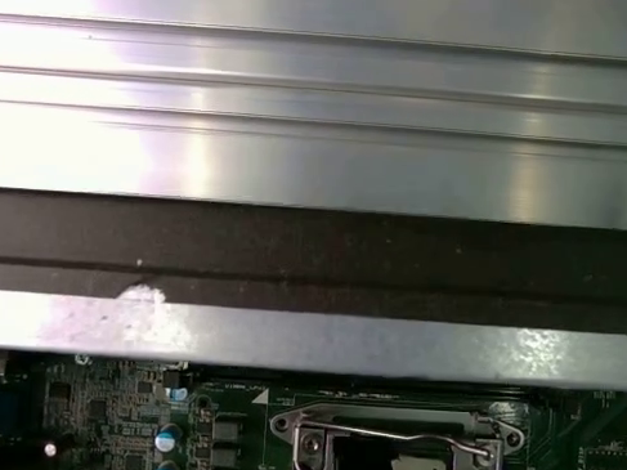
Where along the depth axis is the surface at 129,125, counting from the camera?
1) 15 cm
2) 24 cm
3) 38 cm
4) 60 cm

2) 24 cm

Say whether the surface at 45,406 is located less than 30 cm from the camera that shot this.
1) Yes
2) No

1) Yes

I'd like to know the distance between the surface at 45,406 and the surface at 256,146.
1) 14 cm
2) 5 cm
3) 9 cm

1) 14 cm

